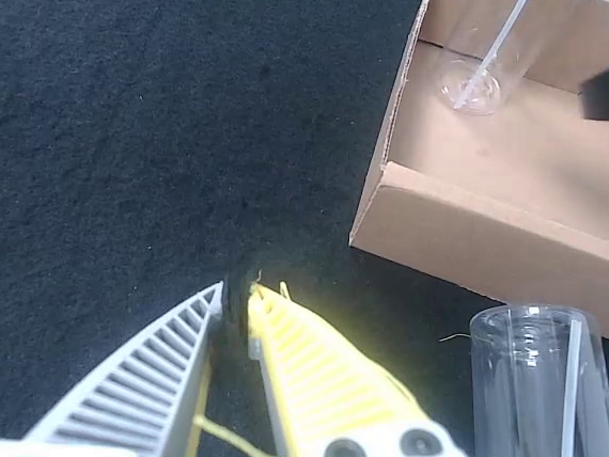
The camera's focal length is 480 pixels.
Identify whichever of the box at (482, 227) and the bottle at (480, 79) lies farther from the camera. Use a full sentence. Answer: Between the box at (482, 227) and the bottle at (480, 79), the object deeper in the scene is the bottle.
Relative to the camera, is pixel (193, 47) farther off than pixel (18, 282)? Reply YES or NO. Answer: YES.
Is the camera more than 0.1 meters away from pixel (153, 302)? Reply YES or NO. Answer: YES.
